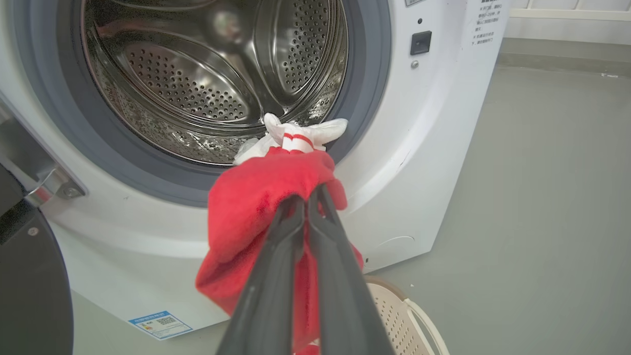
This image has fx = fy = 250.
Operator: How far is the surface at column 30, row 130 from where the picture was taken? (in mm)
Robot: approximately 219 mm
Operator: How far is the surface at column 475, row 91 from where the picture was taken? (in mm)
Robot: approximately 311 mm
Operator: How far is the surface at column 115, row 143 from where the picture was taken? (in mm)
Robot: approximately 265 mm
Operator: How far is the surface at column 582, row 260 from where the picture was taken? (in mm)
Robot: approximately 533 mm
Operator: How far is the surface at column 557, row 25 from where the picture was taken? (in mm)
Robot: approximately 1314 mm
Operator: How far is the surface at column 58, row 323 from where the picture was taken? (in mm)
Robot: approximately 237 mm
